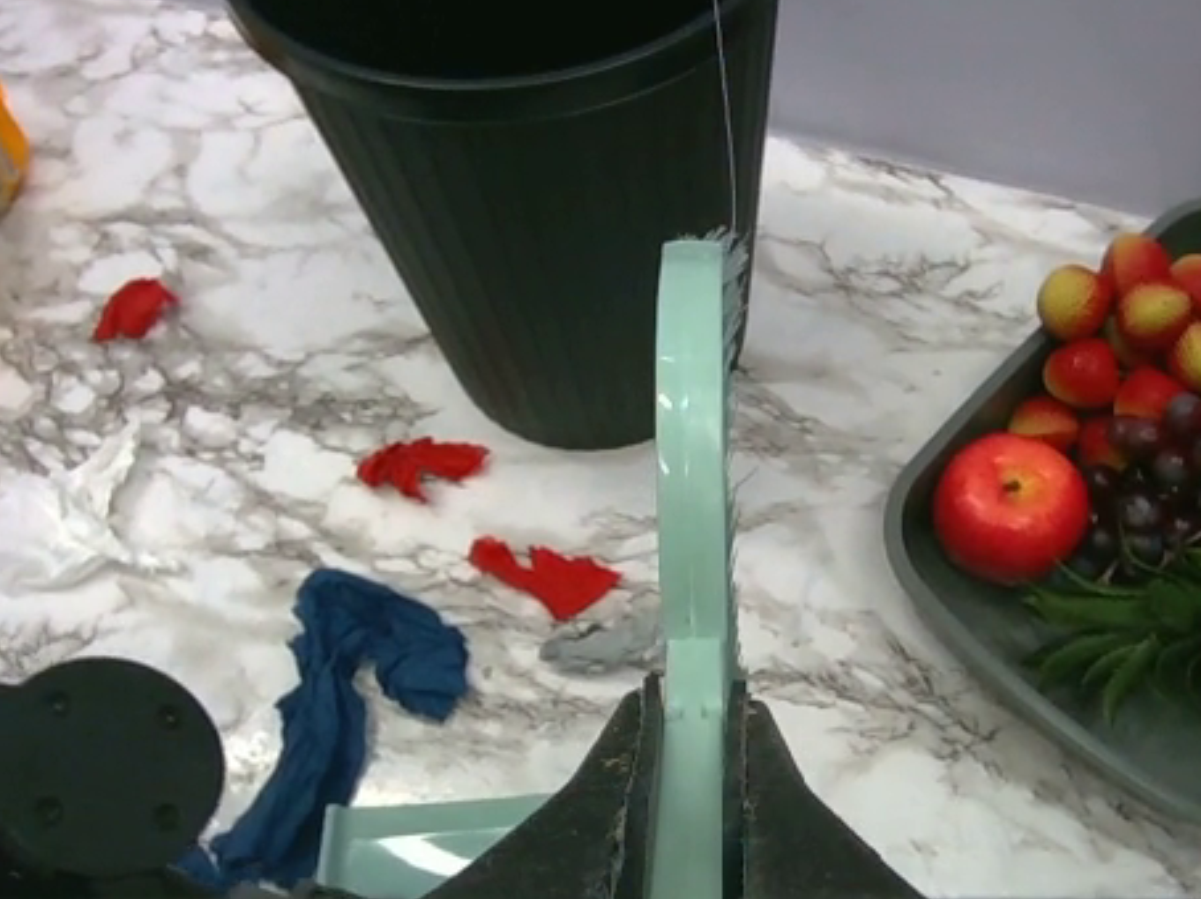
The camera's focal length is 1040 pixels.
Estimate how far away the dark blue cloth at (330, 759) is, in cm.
50.3
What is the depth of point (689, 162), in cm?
43.5
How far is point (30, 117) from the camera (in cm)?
74.0
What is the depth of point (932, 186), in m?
0.701
